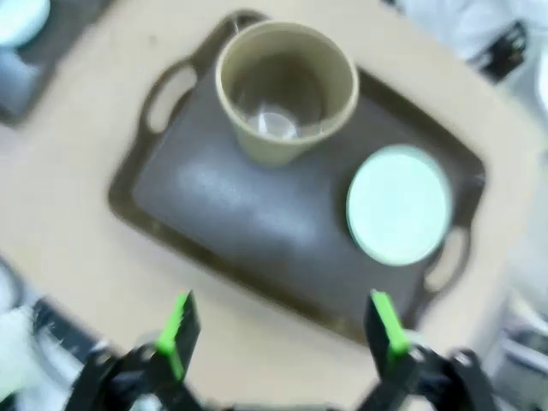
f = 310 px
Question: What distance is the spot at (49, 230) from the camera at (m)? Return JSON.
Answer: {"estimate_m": 0.342}

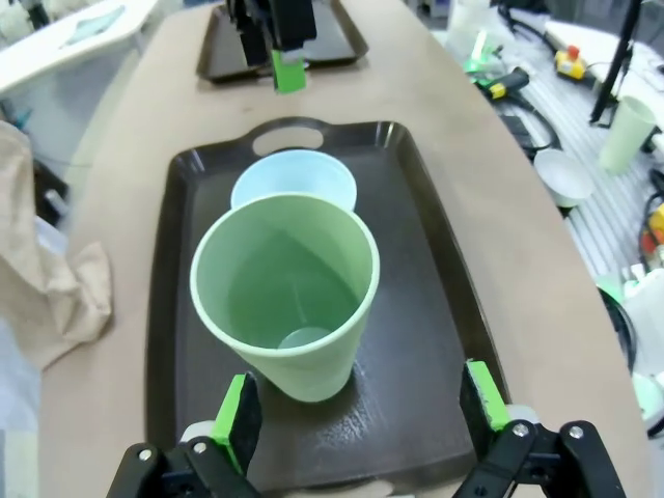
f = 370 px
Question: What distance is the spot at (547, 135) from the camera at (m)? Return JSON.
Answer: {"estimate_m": 0.701}

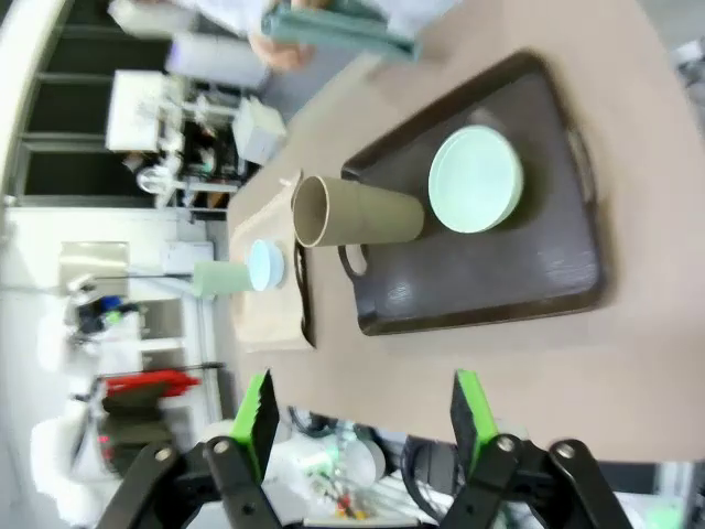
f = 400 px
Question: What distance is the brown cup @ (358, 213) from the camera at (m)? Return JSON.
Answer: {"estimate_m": 0.462}

